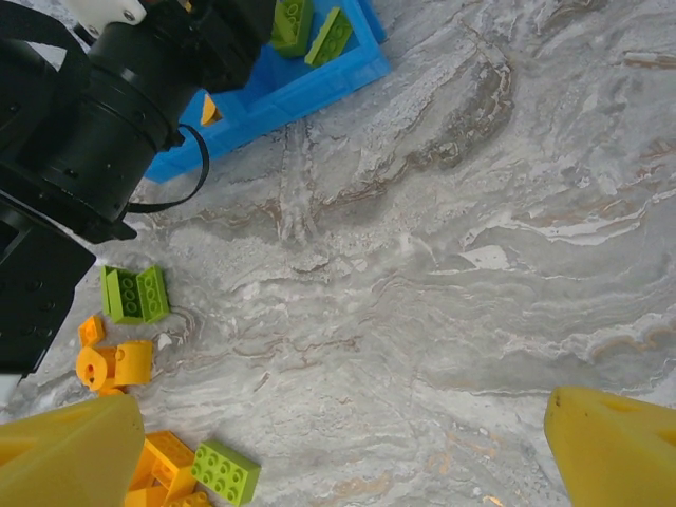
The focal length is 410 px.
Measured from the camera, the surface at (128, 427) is 0.09 metres away.
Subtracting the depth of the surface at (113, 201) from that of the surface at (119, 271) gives 0.27 metres.
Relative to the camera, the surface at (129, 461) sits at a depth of 0.09 metres.
